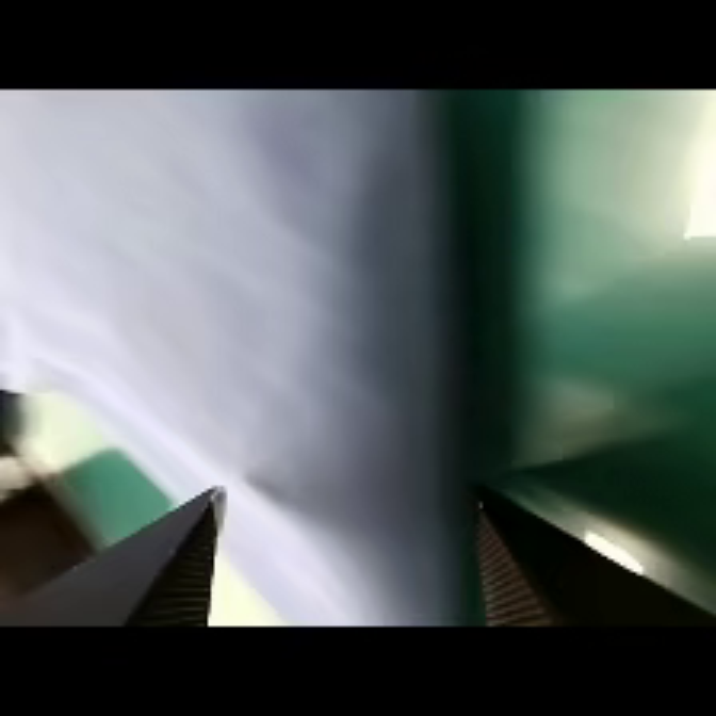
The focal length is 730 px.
Q: What's the distance to point column 500, row 573 from the camera position?
A: 14.4 cm
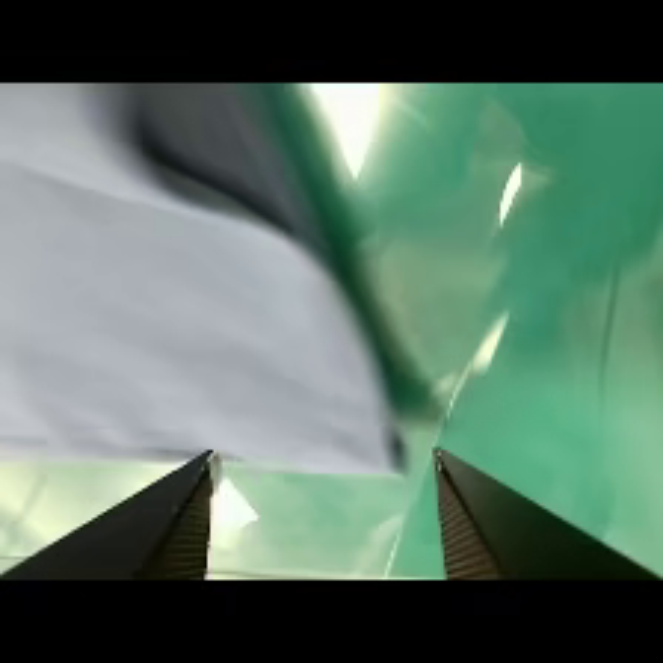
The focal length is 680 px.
Q: What's the distance to point column 128, row 430 from the camera position?
A: 28.0 cm
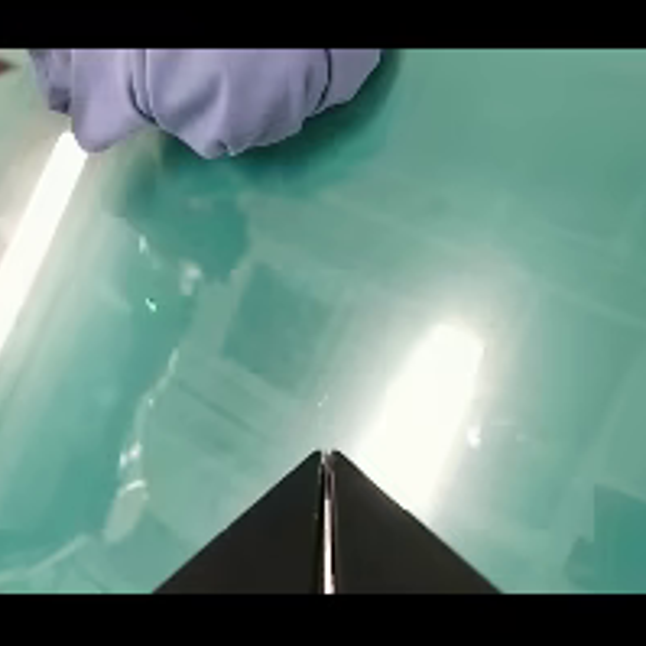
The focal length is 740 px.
Q: What's the distance to point column 355, row 563 from the camera position?
A: 12.3 cm
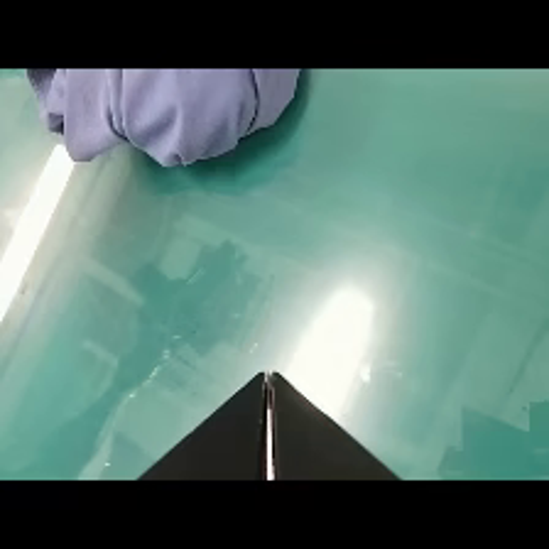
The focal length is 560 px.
Q: What's the distance to point column 248, row 145 from the camera position?
A: 42.5 cm
